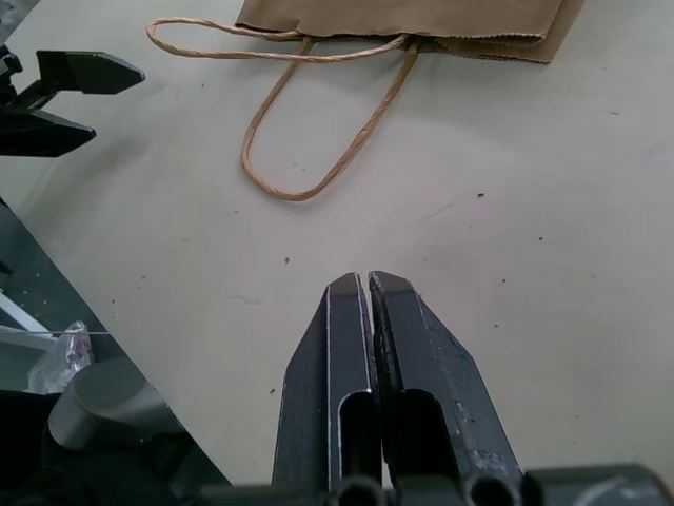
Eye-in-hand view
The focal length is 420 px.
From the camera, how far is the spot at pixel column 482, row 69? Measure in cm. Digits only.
17.3

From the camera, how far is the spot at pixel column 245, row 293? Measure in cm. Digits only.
18.6

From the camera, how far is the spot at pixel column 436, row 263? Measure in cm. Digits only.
15.0

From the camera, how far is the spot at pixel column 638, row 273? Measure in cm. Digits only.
12.0

